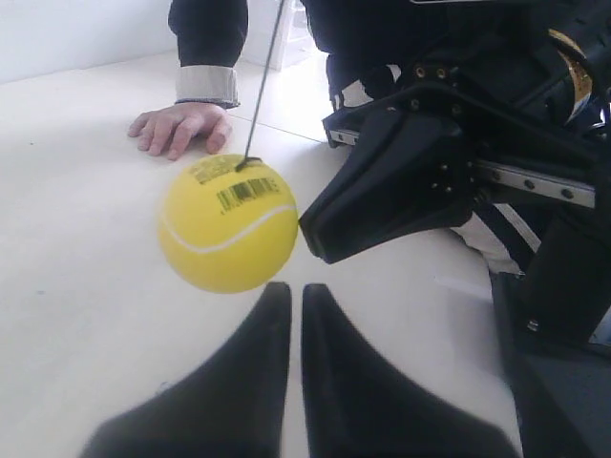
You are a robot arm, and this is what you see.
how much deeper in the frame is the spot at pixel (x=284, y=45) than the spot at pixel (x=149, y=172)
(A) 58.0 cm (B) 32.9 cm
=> A
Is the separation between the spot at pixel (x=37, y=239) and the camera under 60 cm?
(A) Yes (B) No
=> A
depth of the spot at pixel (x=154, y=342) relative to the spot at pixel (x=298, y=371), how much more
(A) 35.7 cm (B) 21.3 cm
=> B
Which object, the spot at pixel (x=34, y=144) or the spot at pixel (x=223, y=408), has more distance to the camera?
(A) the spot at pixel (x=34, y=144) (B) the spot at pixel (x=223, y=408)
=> A
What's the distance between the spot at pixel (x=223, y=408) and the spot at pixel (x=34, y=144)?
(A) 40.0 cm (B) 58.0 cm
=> B
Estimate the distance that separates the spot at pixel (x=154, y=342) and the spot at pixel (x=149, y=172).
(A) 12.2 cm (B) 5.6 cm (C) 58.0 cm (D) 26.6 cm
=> D
